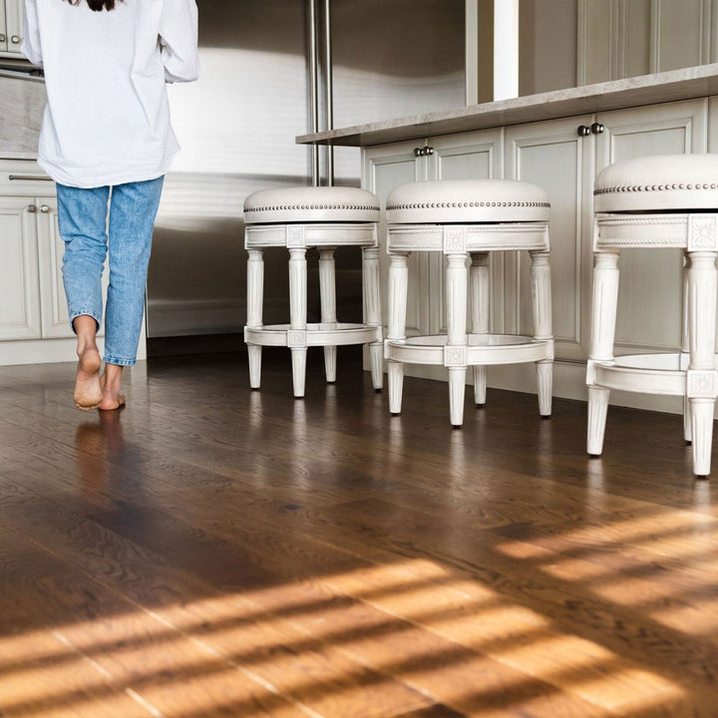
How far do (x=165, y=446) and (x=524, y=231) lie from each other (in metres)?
0.98

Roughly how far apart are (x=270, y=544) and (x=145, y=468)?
0.63m

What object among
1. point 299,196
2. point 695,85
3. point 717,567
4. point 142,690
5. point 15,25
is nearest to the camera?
point 142,690

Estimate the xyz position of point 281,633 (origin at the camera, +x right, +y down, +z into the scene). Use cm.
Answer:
(-8, 29, 111)

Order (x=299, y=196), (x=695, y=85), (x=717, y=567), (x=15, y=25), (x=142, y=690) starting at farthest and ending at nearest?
1. (x=15, y=25)
2. (x=299, y=196)
3. (x=695, y=85)
4. (x=717, y=567)
5. (x=142, y=690)

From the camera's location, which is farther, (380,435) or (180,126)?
(180,126)

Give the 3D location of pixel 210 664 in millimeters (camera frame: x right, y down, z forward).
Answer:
(-146, 301, 1027)

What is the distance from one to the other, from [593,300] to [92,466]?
1.03 metres

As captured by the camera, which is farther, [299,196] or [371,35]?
[371,35]

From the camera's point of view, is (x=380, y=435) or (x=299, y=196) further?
(x=299, y=196)

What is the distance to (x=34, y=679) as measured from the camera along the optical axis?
1.00 m

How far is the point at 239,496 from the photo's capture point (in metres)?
1.76

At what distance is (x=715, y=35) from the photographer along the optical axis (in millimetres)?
4656

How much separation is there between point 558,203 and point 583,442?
2.92 feet

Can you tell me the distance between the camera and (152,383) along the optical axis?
3441mm

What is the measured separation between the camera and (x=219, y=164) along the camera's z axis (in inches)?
184

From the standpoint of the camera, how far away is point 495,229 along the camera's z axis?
96.9 inches

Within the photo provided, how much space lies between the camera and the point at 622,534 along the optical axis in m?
1.50

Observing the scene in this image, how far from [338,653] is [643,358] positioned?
139 centimetres

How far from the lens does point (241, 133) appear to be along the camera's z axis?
4.71 m

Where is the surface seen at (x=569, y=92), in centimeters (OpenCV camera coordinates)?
(52, -66, 258)

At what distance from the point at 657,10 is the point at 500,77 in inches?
90.4

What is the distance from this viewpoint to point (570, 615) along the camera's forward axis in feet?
3.80
